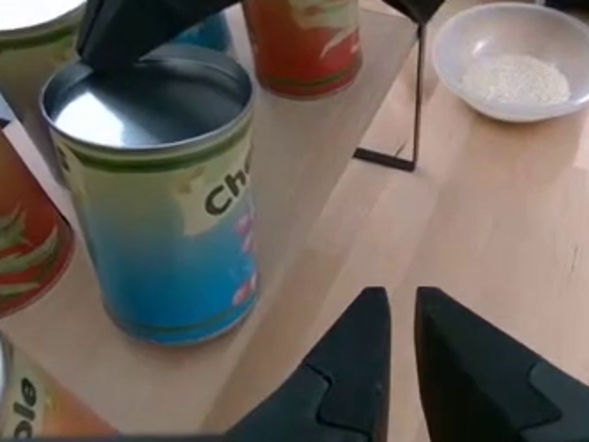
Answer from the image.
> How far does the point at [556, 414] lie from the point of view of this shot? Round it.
0.06 m
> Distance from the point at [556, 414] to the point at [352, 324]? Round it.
0.03 m
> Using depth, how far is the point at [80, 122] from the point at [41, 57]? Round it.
0.07 m
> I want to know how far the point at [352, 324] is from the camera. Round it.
0.09 m
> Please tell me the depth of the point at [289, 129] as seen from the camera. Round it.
0.32 m
